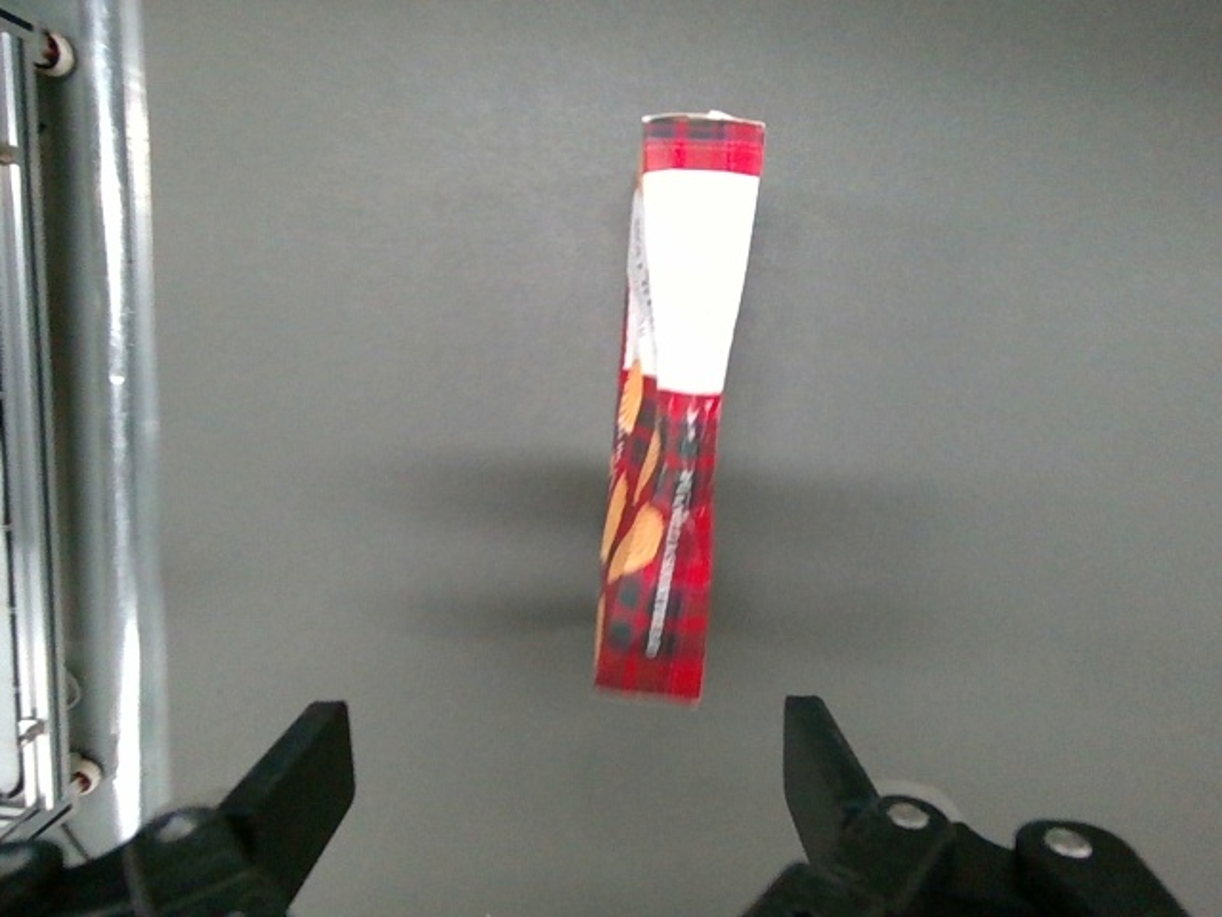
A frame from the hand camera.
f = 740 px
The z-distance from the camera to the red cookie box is 27.0 centimeters.
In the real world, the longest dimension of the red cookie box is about 20.9 centimeters.
